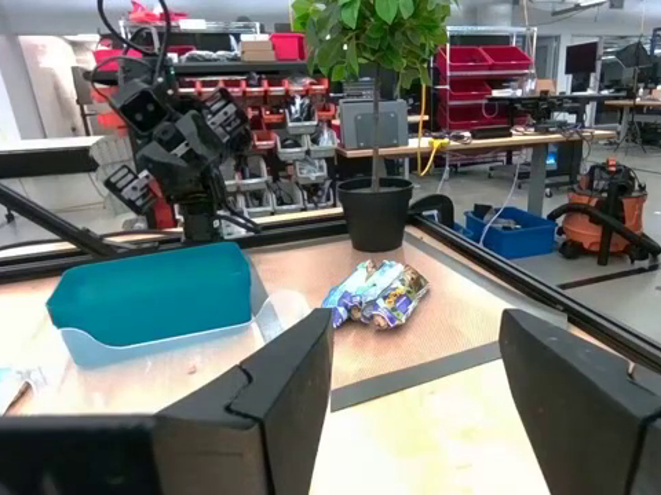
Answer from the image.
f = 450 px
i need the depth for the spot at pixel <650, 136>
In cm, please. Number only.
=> 432.9
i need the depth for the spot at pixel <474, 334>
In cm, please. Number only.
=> 42.7
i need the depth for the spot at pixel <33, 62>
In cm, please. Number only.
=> 382.4
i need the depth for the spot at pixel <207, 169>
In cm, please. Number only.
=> 60.1
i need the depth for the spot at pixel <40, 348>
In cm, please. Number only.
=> 48.3
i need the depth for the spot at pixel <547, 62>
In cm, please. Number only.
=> 415.7
